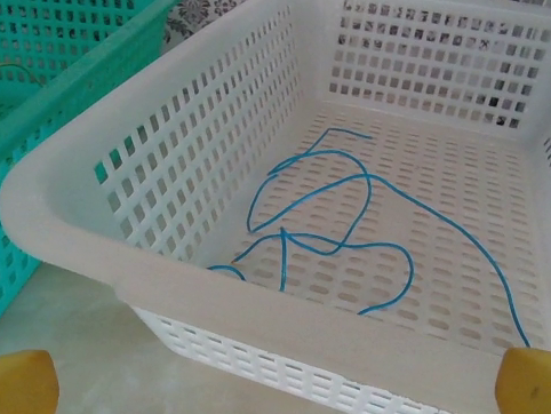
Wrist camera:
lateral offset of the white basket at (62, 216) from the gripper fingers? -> left 72 mm
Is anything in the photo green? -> Yes, there is a green plastic basket on the left.
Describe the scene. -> A white plastic basket with many holes sits on a pale surface, with blue wire or cord lying in loose loops inside it. Part of a green basket is visible on the left. Two yellowish gripper tips show at the bottom corners.
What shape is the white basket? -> The white basket is roughly rectangular with rounded corners.
